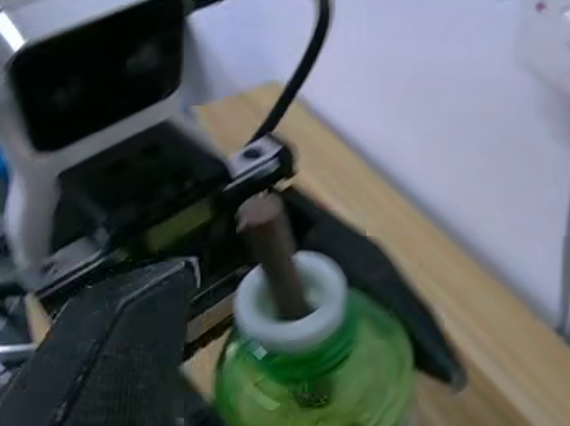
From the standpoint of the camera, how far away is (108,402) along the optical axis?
74 mm

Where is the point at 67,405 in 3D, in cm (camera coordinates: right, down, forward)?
(-2.2, 1.9, 6.7)

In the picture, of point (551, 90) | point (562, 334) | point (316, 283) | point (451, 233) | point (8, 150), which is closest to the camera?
point (316, 283)

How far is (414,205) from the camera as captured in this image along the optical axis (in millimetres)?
530

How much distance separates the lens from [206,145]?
0.178 m

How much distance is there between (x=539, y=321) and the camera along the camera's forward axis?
1.346 ft

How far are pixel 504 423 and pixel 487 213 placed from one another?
140 millimetres

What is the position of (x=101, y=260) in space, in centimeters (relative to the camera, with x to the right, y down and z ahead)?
(-4.6, 1.2, 16.8)

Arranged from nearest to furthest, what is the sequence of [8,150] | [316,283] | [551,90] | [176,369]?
[176,369], [316,283], [8,150], [551,90]

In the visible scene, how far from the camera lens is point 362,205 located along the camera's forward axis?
540mm

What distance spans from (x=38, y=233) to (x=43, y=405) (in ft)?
0.394

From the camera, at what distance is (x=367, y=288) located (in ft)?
0.519

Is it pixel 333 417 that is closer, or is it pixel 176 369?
pixel 176 369

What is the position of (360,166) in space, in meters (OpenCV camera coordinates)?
(0.071, -0.043, 0.586)

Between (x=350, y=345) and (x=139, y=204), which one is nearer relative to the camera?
(x=350, y=345)

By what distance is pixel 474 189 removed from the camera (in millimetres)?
426

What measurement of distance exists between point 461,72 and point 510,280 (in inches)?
5.92

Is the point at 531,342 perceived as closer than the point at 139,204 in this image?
No

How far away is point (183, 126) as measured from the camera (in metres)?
0.182

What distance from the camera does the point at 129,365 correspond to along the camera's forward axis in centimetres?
8.0

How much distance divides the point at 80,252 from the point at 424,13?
11.68 inches

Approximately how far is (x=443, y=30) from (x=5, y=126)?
29.6cm
